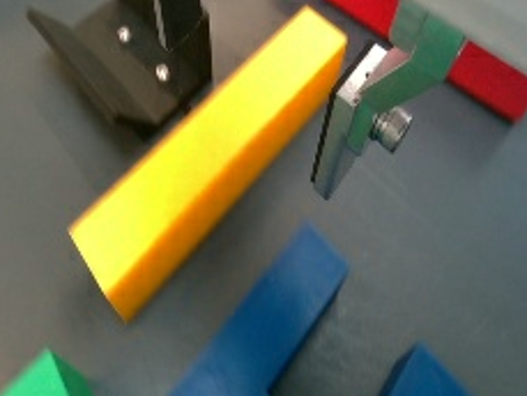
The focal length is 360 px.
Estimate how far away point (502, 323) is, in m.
0.200
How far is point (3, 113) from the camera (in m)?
0.281
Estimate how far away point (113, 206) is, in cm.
19.9
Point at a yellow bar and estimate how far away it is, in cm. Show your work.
Position in the image: (134, 238)
Edge pixels: (95, 278), (341, 32)
Apparent size = √((341 − 95)² + (278 − 32)²) = 348 px
Real size ≈ 19.7 cm
Distance = focal length × real size / apparent size = 360 × 19.7 / 348 = 20.4 cm
